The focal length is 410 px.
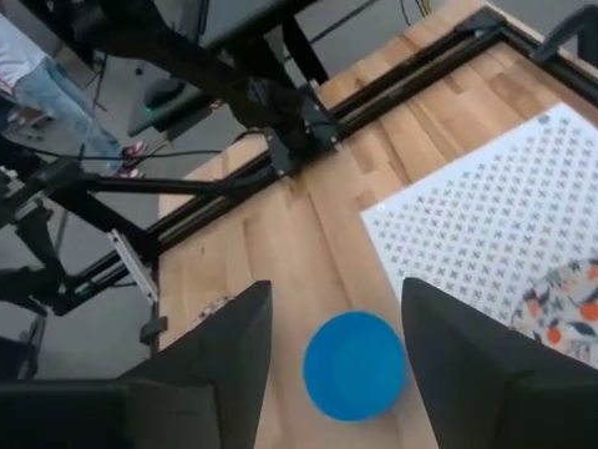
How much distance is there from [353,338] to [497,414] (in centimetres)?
45.0

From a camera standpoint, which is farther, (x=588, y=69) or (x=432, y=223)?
(x=588, y=69)

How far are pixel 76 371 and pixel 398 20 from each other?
2.628 metres

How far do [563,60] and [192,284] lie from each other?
665mm

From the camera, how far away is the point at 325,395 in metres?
0.459

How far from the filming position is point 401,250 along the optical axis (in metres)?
0.379

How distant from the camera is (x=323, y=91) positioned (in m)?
0.820

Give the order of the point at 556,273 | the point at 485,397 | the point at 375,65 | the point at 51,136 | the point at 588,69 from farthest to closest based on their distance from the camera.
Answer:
the point at 51,136
the point at 375,65
the point at 588,69
the point at 556,273
the point at 485,397

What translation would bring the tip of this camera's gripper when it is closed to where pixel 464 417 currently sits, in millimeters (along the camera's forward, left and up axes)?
(-35, -19, -16)

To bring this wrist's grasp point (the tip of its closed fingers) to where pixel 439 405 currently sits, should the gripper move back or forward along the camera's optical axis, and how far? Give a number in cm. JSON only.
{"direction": "back", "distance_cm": 2.5}

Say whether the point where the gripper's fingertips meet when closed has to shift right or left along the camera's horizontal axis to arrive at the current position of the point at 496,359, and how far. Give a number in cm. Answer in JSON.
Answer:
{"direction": "right", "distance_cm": 2.0}

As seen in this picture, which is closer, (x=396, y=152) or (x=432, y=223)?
(x=432, y=223)

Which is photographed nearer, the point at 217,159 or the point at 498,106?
the point at 498,106

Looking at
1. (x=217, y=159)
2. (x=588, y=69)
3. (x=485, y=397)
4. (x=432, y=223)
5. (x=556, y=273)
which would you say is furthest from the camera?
(x=217, y=159)

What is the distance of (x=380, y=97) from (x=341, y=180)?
171mm

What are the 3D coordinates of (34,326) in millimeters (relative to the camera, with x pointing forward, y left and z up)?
(2512, 1657, -636)

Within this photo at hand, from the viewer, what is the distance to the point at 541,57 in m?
0.559

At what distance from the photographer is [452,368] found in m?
0.077

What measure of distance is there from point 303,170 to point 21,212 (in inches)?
18.42

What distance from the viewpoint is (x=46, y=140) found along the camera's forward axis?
4286 millimetres

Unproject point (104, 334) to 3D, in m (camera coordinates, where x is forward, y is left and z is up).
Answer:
(2.180, 1.056, -0.598)

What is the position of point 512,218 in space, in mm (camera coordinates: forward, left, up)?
(341, -182, 5)

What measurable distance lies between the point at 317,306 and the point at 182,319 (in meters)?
0.257

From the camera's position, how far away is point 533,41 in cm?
58.6

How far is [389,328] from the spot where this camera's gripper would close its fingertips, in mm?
358

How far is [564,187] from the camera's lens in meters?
0.332

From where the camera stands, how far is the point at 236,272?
0.674 m
